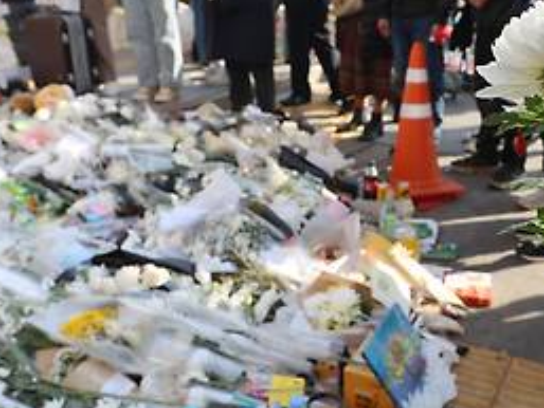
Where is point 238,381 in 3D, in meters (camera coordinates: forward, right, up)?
(2.45, -0.11, -0.63)

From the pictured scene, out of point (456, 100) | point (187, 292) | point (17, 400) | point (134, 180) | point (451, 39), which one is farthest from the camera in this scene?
point (456, 100)

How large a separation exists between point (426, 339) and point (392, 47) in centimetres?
327

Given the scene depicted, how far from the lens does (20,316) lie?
270 cm

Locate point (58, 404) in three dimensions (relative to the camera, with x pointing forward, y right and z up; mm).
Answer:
(2285, -651, -635)

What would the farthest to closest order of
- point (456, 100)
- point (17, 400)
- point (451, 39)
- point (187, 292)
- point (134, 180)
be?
point (456, 100) > point (451, 39) > point (134, 180) > point (187, 292) > point (17, 400)

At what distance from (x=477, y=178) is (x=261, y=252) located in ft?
7.18

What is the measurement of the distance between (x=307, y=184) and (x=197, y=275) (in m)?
1.15

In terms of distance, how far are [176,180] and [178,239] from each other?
81 centimetres

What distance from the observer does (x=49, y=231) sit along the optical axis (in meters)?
3.29

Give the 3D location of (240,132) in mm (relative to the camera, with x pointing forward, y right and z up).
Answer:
(4740, -187, 491)

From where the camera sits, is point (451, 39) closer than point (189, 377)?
No

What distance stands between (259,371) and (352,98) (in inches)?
163

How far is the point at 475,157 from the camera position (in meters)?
4.86

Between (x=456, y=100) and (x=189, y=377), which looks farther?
(x=456, y=100)

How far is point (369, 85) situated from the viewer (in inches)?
224

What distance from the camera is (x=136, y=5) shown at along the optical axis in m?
6.09

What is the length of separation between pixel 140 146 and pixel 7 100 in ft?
5.96

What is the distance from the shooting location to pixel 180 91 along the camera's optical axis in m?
6.97

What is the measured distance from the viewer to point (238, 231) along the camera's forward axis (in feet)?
10.8

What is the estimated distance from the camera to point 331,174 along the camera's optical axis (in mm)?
4217

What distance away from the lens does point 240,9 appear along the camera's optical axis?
5.49 meters
